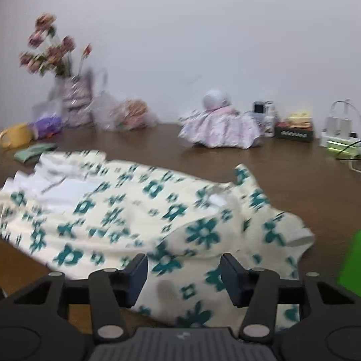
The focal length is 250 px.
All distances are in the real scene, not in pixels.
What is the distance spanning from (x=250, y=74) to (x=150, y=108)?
427 mm

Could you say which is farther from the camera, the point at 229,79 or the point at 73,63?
the point at 73,63

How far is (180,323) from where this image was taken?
0.509 feet

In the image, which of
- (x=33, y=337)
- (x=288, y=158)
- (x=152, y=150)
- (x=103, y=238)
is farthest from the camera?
(x=152, y=150)

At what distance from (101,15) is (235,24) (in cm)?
64.3

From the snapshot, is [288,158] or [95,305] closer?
[95,305]

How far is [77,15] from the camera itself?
3.255 feet

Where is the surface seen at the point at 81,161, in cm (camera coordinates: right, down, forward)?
(-19.0, -3.9, 45.6)

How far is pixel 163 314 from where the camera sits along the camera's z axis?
16.3cm

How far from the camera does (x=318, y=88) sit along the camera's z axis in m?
0.65

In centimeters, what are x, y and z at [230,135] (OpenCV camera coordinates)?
(11.8, -10.9, 58.5)

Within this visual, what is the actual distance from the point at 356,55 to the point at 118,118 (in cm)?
82.4

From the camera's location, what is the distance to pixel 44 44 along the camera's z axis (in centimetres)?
102.6

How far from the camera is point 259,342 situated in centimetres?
5.0

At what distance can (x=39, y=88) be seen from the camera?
1345mm

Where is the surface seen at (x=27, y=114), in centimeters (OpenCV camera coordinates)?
(-109.4, -49.2, 150.3)

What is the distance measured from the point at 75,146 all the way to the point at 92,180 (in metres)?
0.36

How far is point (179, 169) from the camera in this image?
46.8 cm

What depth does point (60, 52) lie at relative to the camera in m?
0.91

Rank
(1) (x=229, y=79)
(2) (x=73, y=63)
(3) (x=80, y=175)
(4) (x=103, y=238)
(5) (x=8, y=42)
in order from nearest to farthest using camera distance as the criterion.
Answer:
(4) (x=103, y=238)
(3) (x=80, y=175)
(1) (x=229, y=79)
(2) (x=73, y=63)
(5) (x=8, y=42)

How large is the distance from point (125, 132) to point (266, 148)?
47.7 centimetres

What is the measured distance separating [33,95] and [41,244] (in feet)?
5.08

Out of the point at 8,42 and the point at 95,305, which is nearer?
the point at 95,305
